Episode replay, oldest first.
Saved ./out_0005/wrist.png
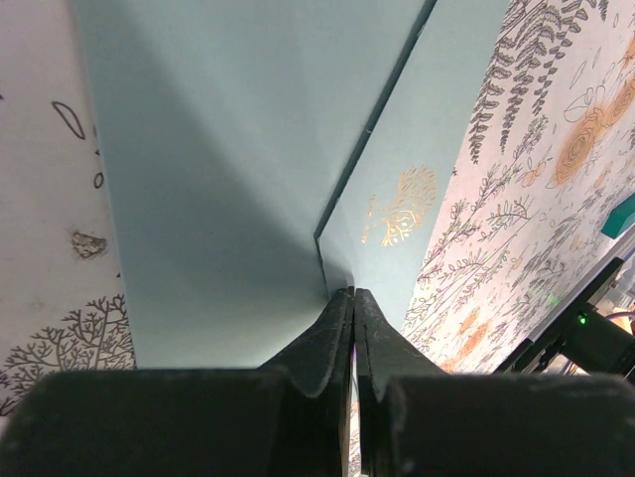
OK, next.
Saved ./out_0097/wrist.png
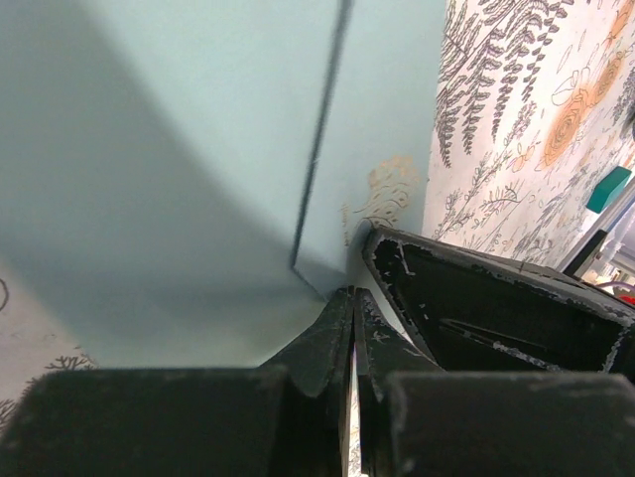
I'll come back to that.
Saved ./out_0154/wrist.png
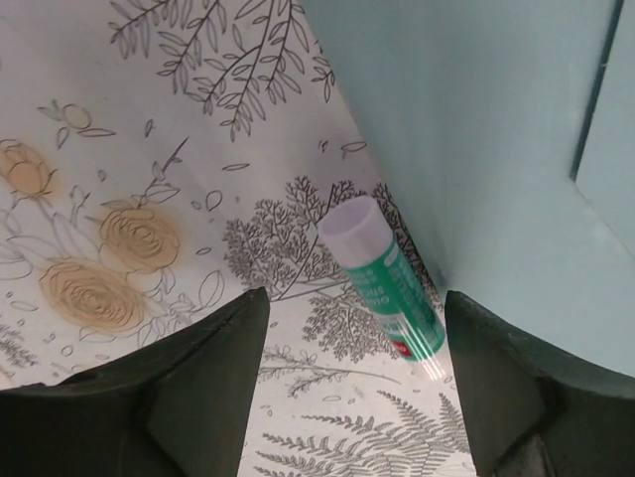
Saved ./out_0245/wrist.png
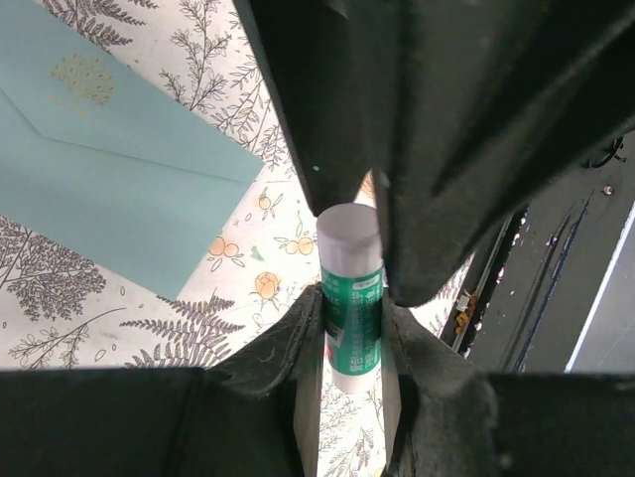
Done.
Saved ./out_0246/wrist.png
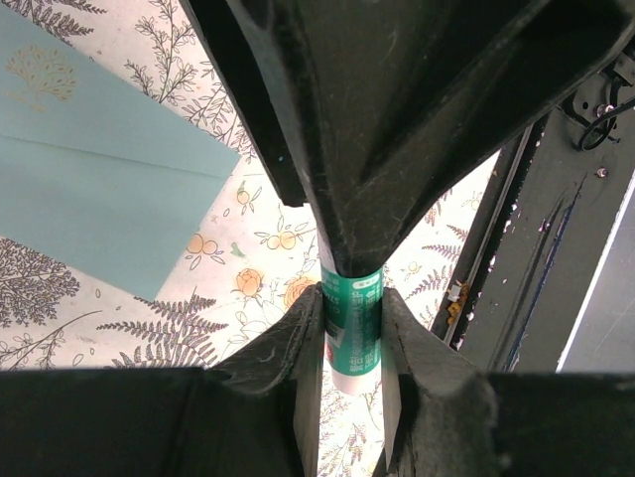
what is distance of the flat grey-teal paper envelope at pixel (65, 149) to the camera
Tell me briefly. 25.6 centimetres, roughly.
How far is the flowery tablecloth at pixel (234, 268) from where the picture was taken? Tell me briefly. 29.4 centimetres from the camera.
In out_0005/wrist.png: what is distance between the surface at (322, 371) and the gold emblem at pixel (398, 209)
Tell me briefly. ~8.0 centimetres
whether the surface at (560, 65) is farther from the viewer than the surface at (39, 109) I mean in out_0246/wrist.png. No.
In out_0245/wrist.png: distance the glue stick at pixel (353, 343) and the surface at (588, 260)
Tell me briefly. About 35.1 centimetres.
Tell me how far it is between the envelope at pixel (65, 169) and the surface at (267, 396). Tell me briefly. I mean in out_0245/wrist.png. About 25.9 centimetres apart.
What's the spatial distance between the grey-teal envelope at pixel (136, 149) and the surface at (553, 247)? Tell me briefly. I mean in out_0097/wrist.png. About 37.2 centimetres.
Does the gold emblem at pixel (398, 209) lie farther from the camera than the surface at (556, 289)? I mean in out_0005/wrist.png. No.
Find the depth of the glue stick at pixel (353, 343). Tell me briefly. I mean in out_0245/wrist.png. It's 13.4 centimetres away.
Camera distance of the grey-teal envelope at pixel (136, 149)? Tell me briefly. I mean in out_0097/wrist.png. The camera is 7.8 centimetres from the grey-teal envelope at pixel (136, 149).
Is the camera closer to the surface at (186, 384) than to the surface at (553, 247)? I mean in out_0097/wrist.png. Yes.
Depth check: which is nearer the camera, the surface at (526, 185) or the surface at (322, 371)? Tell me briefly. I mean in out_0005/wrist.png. I'd say the surface at (322, 371).
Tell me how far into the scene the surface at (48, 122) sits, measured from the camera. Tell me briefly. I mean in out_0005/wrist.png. The surface at (48, 122) sits about 7.3 centimetres away.
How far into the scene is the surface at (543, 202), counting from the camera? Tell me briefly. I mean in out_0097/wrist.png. Roughly 26.7 centimetres.
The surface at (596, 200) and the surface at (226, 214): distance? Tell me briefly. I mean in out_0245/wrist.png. Just about 33.2 centimetres.
